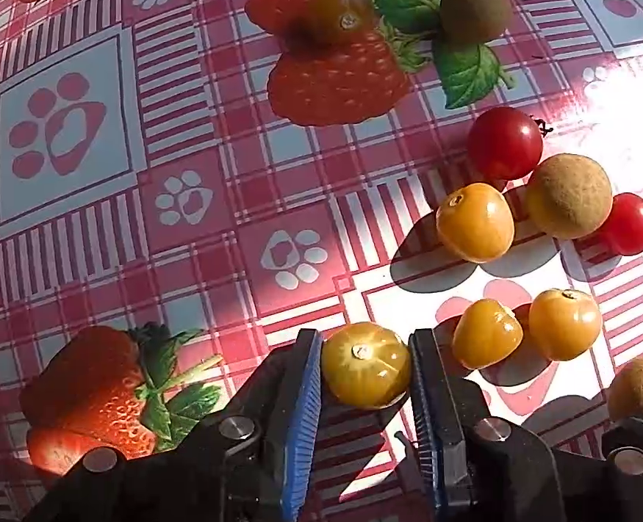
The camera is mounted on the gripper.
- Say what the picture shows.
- A black gripper with blue-lined jaws closes around a small yellowish fruit on a patterned tablecloth, with more red, yellow and brown round fruits scattered nearby in bright sunlight.
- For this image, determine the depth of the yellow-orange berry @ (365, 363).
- 113 mm.
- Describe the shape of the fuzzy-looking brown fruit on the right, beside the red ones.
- It is round, like a small ball.
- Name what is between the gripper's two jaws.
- a small round yellowish fruit
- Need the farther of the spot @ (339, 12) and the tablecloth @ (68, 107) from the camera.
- The tablecloth.
